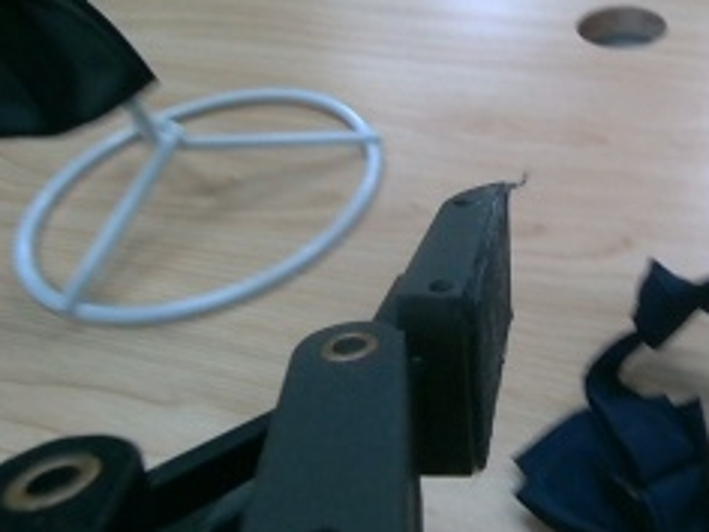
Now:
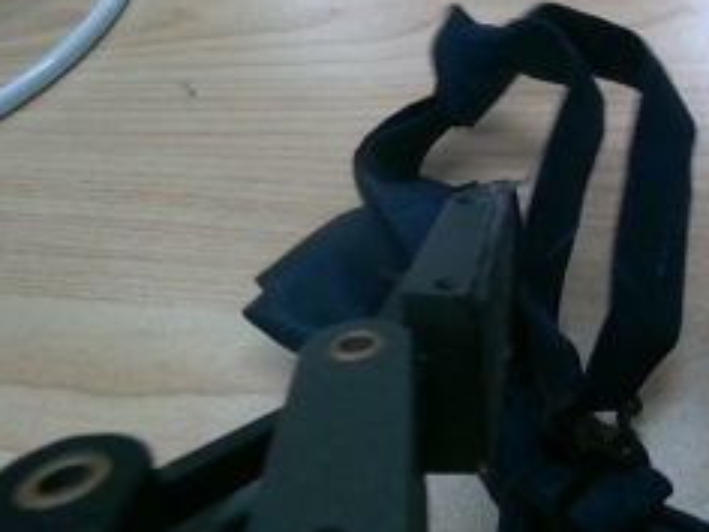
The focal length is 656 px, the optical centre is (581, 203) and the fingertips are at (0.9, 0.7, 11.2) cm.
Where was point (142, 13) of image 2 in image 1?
[387, 203]
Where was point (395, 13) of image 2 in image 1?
[588, 236]
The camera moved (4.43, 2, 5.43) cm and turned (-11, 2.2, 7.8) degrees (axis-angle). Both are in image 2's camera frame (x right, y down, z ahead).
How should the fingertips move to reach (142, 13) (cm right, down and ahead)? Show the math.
Match in image 1: (387, 203)
Lens distortion: small
Without the rotation = (387, 203) rotated by (11, -2.2, -7.8) degrees = (349, 104)
Shift in x = 349 − 142 = 207 px
Pixels from centre = 349 − 581 = -232 px
Depth = (focal length × move right − pixels from centre × move ahead) / shift = (656 × 4.43 − (-232) × 5.43) / 207 = (2906.08 − (-1259.76)) / 207 = 4165.84 / 207 = 20.1 cm
Right of the camera ≈ -13.6 cm
Down from the camera ≈ -5.9 cm
Offset = (right, down, depth) − fingertips = (-13.6, -5.9, 20.1) − (0.9, 0.7, 11.2) = (-14.5, -6.6, 8.9) cm
Is that point where the fingertips would close? no
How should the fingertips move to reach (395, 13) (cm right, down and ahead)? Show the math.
Match in image 1: (588, 236)
Lens distortion: small
Without the rotation = (588, 236) rotated by (11, -2.2, -7.8) degrees = (559, 110)
Shift in x = 559 − 395 = 164 px
Pixels from centre = 559 − 581 = -22 px
Depth = (focal length × move right − pixels from centre × move ahead) / shift = (656 × 4.43 − (-22) × 5.43) / 164 = (2906.08 − (-119.46)) / 164 = 3025.54 / 164 = 18.4 cm
Right of the camera = (x − centre x) × depth / focal length = (395 − 581) × 18.4 / 656 = -5.2 cm
Down from the camera = (y − centre y) × depth / focal length = (13 − 203) × 18.4 / 656 = -5.3 cm
Offset = (right, down, depth) − fingertips = (-5.2, -5.3, 18.4) − (0.9, 0.7, 11.2) = (-6.1, -6.0, 7.2) cm
Is that point where the fingertips would close? no
